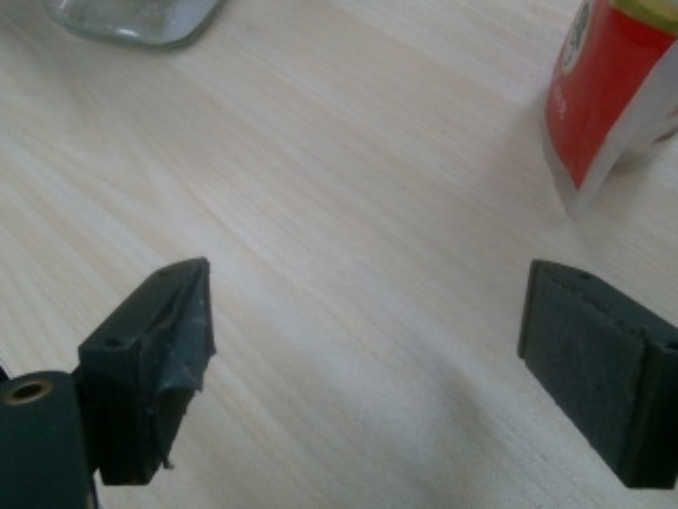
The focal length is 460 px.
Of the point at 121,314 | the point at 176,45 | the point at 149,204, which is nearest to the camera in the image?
the point at 121,314

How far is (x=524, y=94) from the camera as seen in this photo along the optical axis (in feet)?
0.62

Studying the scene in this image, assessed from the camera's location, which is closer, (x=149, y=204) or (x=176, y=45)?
(x=149, y=204)

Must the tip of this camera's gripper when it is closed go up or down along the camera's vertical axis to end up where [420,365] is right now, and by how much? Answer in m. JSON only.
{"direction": "down", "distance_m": 0.025}

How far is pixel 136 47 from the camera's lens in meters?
0.20

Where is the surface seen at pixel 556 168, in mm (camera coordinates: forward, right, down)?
(170, 79, -31)

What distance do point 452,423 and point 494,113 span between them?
122 millimetres

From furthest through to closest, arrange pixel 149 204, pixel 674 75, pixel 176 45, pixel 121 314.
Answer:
pixel 176 45 > pixel 149 204 > pixel 674 75 > pixel 121 314

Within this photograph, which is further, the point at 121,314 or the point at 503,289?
the point at 503,289

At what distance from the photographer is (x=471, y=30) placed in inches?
8.36

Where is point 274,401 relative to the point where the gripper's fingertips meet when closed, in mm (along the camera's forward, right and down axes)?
(11, -22, 33)

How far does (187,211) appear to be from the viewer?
15.5 cm

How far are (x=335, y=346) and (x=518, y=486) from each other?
5.8 cm

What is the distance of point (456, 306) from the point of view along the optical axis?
0.461 feet

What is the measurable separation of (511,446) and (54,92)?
0.21 m

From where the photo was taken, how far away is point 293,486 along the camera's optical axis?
11.3 cm

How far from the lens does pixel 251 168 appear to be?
165 millimetres

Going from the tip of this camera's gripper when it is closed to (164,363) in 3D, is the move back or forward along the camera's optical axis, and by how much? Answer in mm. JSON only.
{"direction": "back", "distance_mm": 44}

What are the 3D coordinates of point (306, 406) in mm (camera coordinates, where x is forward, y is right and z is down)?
(123, -9, 41)

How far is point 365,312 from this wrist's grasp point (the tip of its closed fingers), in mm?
28

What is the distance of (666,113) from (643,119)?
1.1cm

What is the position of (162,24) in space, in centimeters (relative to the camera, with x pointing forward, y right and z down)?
(20.3, -8.0, -10.3)

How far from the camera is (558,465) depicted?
0.12 metres

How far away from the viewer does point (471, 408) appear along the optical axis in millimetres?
125

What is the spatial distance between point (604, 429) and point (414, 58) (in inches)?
6.67
